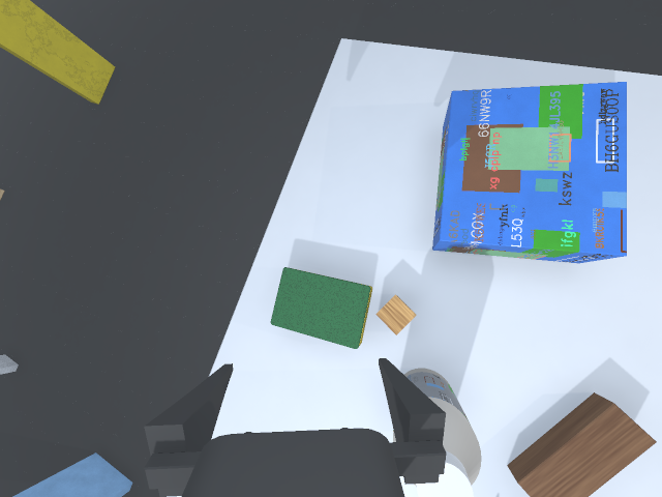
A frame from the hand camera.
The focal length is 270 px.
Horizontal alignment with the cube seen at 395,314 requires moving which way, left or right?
Right
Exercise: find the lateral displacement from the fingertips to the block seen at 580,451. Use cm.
Right 22.6 centimetres
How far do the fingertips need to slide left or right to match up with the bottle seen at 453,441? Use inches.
Right 3.7 inches
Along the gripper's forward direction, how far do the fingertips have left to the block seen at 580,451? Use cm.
3.5 centimetres
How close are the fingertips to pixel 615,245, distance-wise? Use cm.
25.6 centimetres
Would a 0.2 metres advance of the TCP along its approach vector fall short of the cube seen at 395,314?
No
